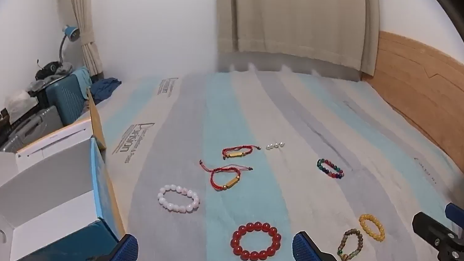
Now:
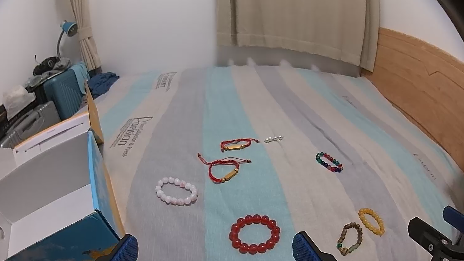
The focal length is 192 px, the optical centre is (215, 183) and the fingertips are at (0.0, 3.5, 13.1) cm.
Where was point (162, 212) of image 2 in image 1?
[164, 219]
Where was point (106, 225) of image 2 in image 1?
[109, 233]
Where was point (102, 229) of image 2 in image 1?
[105, 236]
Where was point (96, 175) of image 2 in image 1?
[99, 183]
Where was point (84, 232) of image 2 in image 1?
[87, 239]
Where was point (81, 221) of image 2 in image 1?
[84, 229]
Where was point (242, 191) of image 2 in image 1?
[243, 199]
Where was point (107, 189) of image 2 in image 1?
[110, 196]
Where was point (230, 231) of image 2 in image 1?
[232, 238]
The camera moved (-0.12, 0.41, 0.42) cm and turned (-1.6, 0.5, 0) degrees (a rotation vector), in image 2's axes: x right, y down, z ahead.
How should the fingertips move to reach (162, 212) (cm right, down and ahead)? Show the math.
Match in image 1: (164, 219)
Lens distortion: small
Without the rotation = (164, 219) rotated by (1.6, -0.5, 0) degrees = (162, 214)
Disparity in y = 214 - 212 = 2 px, too small to triangulate
Depth ≈ 31.4 cm
Right of the camera ≈ -8.9 cm
Down from the camera ≈ 4.8 cm
Offset = (right, down, depth) - fingertips = (-8.9, 4.8, 31.4) - (0.0, 3.5, 13.1) = (-8.9, 1.3, 18.3) cm
Is that point where the fingertips would close? no
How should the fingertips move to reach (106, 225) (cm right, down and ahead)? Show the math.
Match in image 1: (109, 233)
Lens distortion: too large to triangulate
Depth ≈ 18.8 cm
Right of the camera ≈ -12.4 cm
Down from the camera ≈ 4.8 cm
Offset = (right, down, depth) - fingertips = (-12.4, 4.8, 18.8) - (0.0, 3.5, 13.1) = (-12.4, 1.3, 5.7) cm
Is that point where the fingertips would close? no
